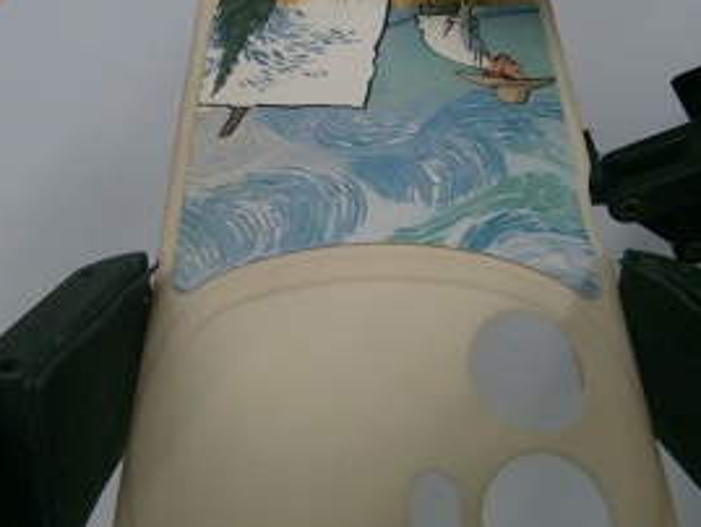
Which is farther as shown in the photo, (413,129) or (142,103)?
(142,103)

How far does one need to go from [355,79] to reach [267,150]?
0.021 m

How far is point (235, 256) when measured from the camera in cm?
8.5

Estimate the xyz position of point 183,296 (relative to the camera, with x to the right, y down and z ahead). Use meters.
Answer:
(-0.025, 0.005, 0.084)

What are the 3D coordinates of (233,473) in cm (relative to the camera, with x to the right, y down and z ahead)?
(-1.5, 2.7, 7.4)

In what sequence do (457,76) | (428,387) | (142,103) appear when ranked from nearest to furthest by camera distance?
(428,387) < (457,76) < (142,103)

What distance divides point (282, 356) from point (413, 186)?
3.4 centimetres

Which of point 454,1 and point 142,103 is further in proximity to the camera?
point 142,103

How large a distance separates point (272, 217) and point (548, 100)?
0.173ft

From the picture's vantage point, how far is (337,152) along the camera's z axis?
0.093m

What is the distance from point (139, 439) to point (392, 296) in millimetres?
41

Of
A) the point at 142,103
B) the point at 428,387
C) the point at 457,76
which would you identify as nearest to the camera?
the point at 428,387

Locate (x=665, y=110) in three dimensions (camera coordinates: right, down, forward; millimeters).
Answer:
(182, -89, 332)

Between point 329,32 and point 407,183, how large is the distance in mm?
36

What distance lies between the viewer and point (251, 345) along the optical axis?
8.0 centimetres

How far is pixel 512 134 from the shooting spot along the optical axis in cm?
9.6

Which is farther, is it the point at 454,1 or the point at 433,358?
the point at 454,1

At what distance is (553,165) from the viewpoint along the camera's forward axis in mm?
93

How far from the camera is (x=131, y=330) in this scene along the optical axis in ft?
0.263

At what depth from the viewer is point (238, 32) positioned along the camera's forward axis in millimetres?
106

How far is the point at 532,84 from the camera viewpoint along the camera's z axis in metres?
0.101

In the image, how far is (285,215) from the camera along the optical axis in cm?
8.8

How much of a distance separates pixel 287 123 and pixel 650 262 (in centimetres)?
6.1
